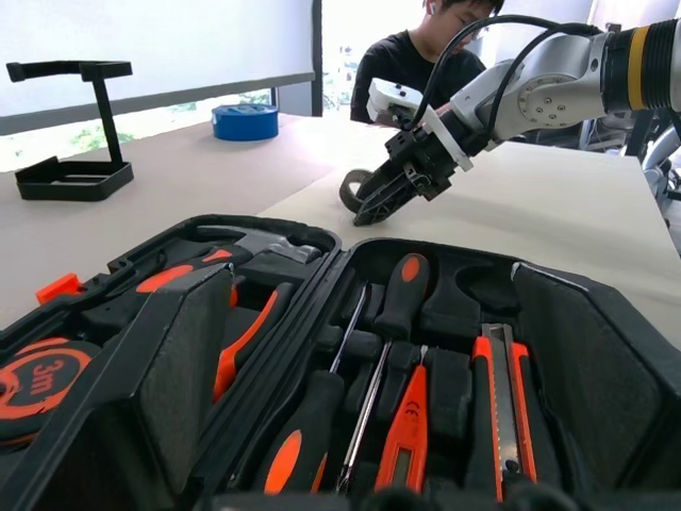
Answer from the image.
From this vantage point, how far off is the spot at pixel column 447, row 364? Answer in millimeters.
212 mm.

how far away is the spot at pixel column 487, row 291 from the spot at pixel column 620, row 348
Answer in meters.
0.223 m.

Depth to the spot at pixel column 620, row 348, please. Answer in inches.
2.5 in.

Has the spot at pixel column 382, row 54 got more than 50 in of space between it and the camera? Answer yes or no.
No.

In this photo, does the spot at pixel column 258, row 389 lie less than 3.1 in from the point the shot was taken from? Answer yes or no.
No.

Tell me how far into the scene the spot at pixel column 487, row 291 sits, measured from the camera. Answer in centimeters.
28.1 cm.

